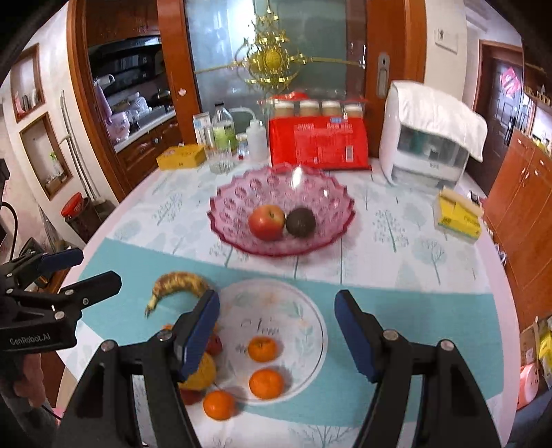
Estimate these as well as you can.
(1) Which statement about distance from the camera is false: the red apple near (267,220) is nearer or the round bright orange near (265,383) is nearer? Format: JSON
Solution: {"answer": "the red apple is nearer"}
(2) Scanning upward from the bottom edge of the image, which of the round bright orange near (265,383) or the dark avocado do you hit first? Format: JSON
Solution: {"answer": "the round bright orange"}
